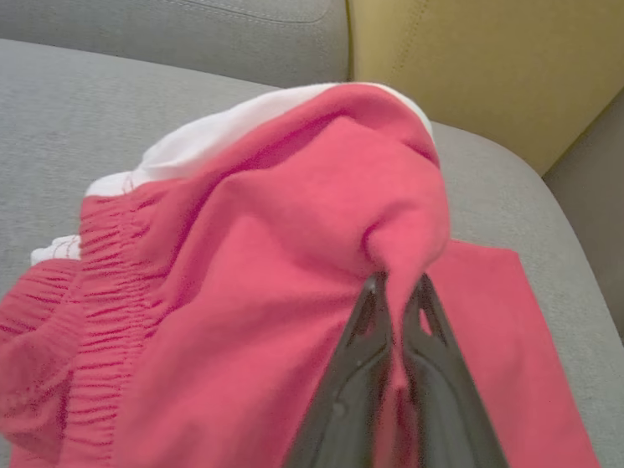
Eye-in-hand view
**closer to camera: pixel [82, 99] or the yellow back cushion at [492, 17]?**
Pixel [82, 99].

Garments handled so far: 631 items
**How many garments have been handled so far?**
631 items

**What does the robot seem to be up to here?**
It seems to be gripping and handling a piece of clothing on a sofa.

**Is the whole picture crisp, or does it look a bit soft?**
A bit soft and hazy

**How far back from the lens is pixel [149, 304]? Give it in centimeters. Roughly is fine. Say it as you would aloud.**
Thirteen centimetres.

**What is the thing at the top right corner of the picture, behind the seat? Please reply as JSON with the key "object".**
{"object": "yellow cushion"}

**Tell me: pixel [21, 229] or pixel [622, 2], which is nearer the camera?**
Pixel [21, 229].

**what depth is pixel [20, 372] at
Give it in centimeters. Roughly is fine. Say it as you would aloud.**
Thirteen centimetres.

